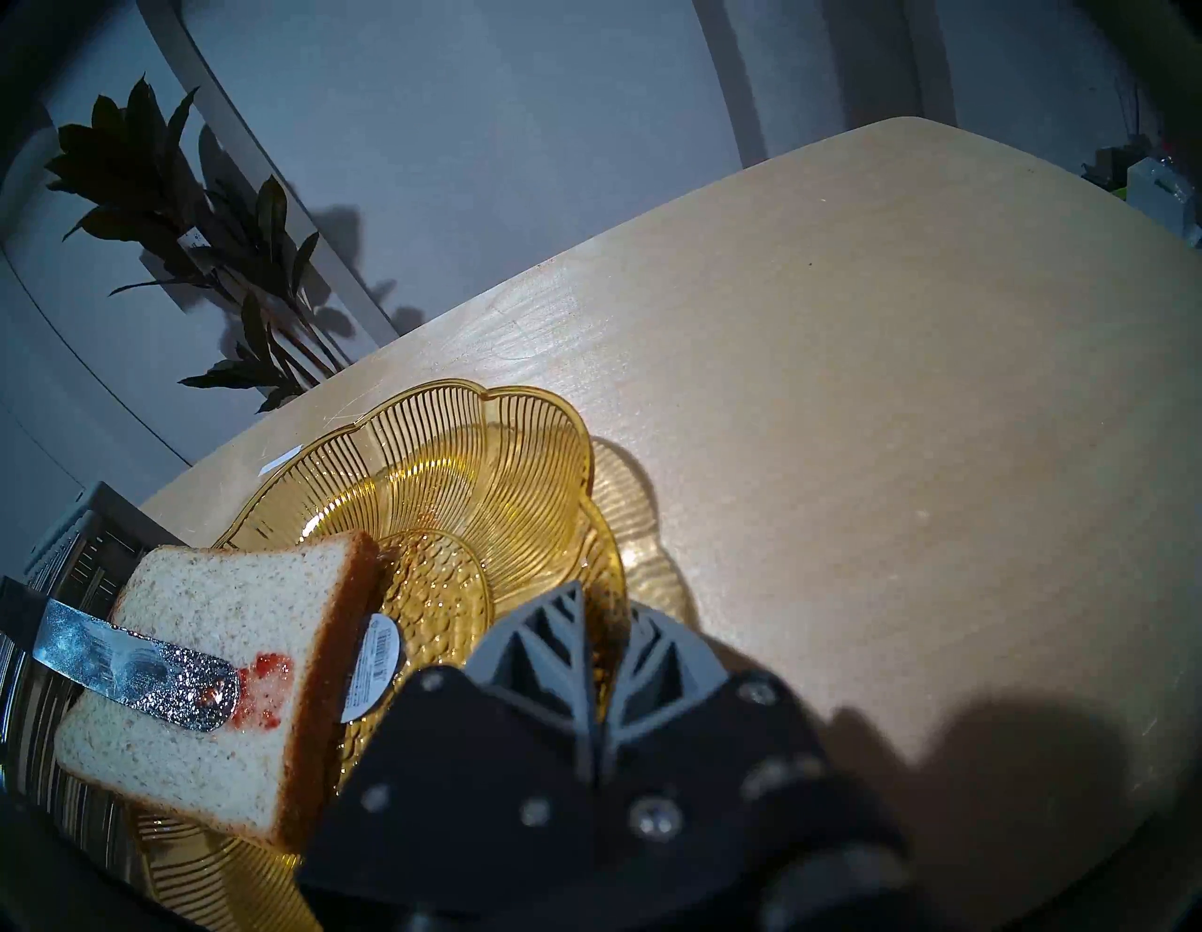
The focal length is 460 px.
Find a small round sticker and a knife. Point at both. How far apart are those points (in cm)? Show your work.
Small round sticker: pixel (381, 642), depth ≈ 15.0 cm
Knife: pixel (185, 687), depth ≈ 13.7 cm
Difference in the image plane ≈ 7.9 cm
Depth difference = 15.0 - 13.7 = 1.3 cm
Total distance = √(difference in the image plane² + depth difference²) = √(7.9² + 1.3²) = 8.0 cm
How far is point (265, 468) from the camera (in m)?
0.318
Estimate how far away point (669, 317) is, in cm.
21.8
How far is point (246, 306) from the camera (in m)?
1.103
